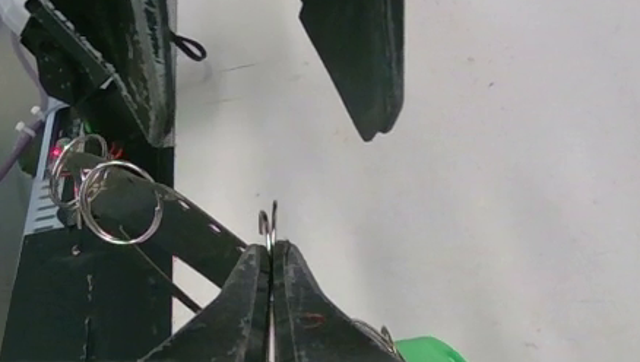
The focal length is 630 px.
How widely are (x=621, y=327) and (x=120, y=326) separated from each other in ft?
1.072

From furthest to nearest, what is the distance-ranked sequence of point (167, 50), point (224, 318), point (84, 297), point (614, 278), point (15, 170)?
point (15, 170) → point (84, 297) → point (614, 278) → point (167, 50) → point (224, 318)

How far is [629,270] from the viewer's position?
416 mm

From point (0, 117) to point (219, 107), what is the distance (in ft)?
0.739

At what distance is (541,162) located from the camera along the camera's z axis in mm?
477

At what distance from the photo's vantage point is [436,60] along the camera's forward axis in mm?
561

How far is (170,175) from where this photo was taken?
0.519 m

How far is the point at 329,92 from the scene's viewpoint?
1.819ft

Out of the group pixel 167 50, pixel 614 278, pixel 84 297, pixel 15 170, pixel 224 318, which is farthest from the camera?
pixel 15 170

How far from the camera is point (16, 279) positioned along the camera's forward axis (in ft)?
1.551

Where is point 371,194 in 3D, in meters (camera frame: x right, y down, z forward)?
(0.038, 0.011, 0.479)

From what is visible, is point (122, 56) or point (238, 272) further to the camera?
point (122, 56)

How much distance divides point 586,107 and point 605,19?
0.110 metres

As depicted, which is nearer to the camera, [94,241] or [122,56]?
[122,56]

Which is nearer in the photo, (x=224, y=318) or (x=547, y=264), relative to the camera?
(x=224, y=318)

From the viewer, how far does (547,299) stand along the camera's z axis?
0.410m

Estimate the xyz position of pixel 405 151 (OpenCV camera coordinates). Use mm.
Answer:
(66, -23, 501)

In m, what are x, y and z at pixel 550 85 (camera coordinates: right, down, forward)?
(0.186, -0.078, 0.525)

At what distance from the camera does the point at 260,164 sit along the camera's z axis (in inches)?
20.21

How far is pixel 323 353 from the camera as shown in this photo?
83mm

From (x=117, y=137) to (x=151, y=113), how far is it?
15.76 inches

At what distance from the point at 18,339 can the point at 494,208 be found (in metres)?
0.355

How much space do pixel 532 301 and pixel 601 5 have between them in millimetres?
308
